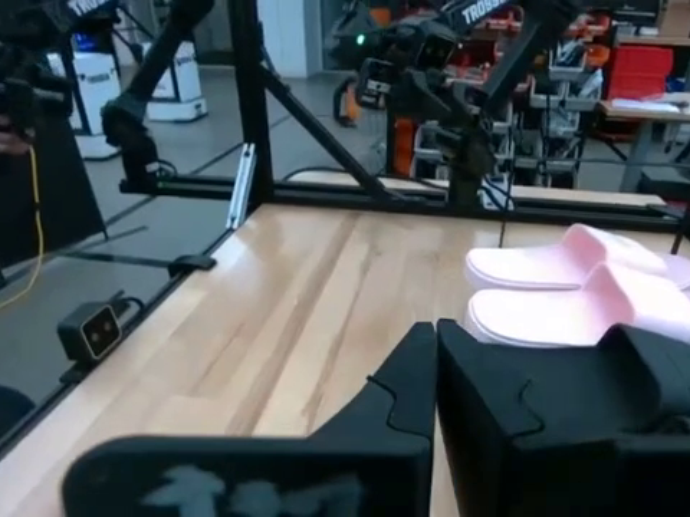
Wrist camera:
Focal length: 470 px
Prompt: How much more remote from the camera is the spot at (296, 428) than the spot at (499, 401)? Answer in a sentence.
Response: The camera's distance to the spot at (296, 428) is greater than its distance to the spot at (499, 401) by 337 millimeters.

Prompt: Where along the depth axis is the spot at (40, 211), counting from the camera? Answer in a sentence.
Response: The z-distance from the camera to the spot at (40, 211) is 2403 millimeters.

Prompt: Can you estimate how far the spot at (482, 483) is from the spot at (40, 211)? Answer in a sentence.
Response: From the spot at (40, 211) to the spot at (482, 483) it is 2794 millimeters.

